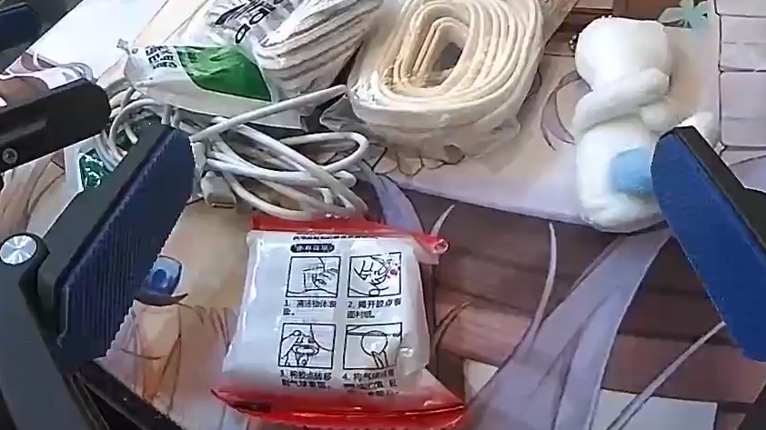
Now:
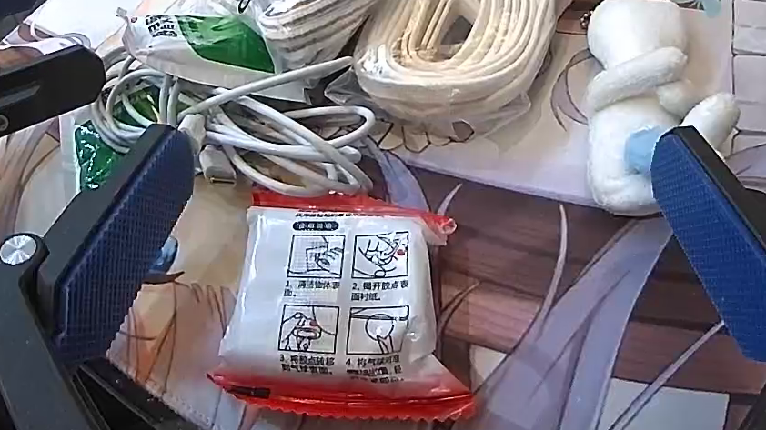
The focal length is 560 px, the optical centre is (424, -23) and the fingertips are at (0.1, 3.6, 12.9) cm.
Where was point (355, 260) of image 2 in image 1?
[350, 280]
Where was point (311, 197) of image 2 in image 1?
[308, 221]
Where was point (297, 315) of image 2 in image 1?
[296, 333]
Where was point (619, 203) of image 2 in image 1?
[606, 220]
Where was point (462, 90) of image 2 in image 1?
[453, 114]
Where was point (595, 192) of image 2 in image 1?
[582, 210]
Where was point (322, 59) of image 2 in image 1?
[317, 87]
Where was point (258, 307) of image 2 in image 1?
[258, 326]
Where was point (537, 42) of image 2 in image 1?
[525, 65]
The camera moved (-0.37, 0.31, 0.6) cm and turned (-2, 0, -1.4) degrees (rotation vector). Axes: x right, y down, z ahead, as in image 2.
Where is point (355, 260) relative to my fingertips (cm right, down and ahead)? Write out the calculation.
Same point in image 1: (350, 280)
Lens distortion: too large to triangulate
Depth by eye ≈ 12.3 cm
Right of the camera ≈ -1.7 cm
Down from the camera ≈ 6.9 cm
Offset = (right, down, depth) - fingertips = (-1.7, 6.9, 12.3) - (0.1, 3.6, 12.9) = (-1.8, 3.3, -0.6) cm
If I closed now, would that point be between the fingertips? no
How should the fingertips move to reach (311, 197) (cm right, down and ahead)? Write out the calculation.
Same point in image 1: (308, 221)
Lens distortion: too large to triangulate
Depth by eye ≈ 14.8 cm
Right of the camera ≈ -3.2 cm
Down from the camera ≈ 6.3 cm
Offset = (right, down, depth) - fingertips = (-3.2, 6.3, 14.8) - (0.1, 3.6, 12.9) = (-3.3, 2.7, 1.9) cm
If I closed now, would that point be between the fingertips? no
